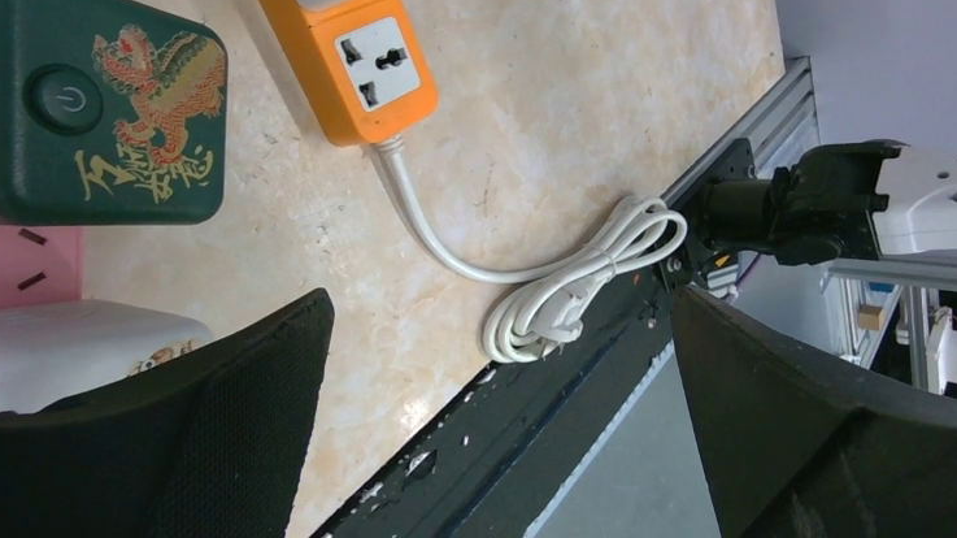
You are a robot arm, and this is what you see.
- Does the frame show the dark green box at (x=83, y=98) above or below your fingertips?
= above
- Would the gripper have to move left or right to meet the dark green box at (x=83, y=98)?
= left
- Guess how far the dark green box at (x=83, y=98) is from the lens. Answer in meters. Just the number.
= 0.126
